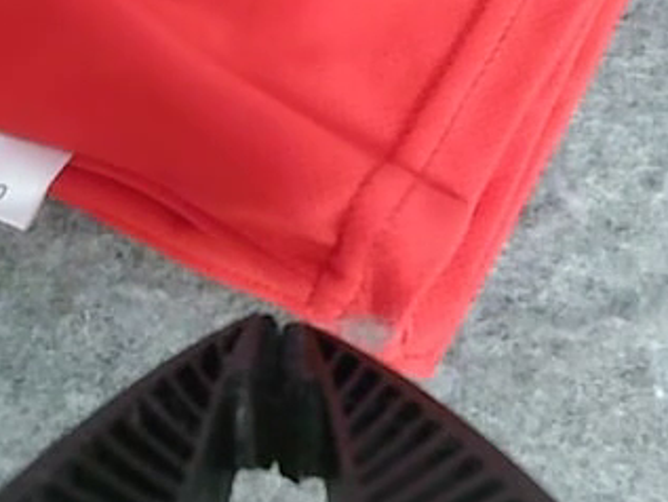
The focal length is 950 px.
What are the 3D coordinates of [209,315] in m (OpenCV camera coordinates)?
(-0.024, 0.012, 0.189)

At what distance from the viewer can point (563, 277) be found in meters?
0.186

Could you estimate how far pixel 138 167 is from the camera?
179mm

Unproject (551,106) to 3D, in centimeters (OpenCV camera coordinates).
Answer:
(4.1, -2.7, 17.9)

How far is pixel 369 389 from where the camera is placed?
0.384 feet

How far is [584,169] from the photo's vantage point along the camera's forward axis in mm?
186

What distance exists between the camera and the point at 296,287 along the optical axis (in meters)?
0.179

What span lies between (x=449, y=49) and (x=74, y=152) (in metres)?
0.073

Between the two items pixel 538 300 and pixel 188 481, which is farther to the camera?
pixel 538 300

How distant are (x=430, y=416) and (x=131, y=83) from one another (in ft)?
0.322

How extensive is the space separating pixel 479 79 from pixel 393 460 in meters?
0.095

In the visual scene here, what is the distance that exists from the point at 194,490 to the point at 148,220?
0.090m

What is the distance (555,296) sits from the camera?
0.611 ft

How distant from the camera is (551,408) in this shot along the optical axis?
18.7 cm

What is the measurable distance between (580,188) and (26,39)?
109 mm

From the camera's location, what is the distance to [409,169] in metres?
0.176

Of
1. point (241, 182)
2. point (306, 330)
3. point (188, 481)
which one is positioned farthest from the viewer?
point (241, 182)

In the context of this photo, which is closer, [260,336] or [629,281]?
[260,336]

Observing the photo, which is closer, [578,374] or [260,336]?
[260,336]

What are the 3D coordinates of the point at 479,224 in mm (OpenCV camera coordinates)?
(27, -5, 179)

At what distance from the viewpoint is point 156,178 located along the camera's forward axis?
0.179m

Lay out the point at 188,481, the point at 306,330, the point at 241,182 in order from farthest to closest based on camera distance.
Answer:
the point at 241,182, the point at 306,330, the point at 188,481

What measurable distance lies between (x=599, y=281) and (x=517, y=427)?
0.032 m
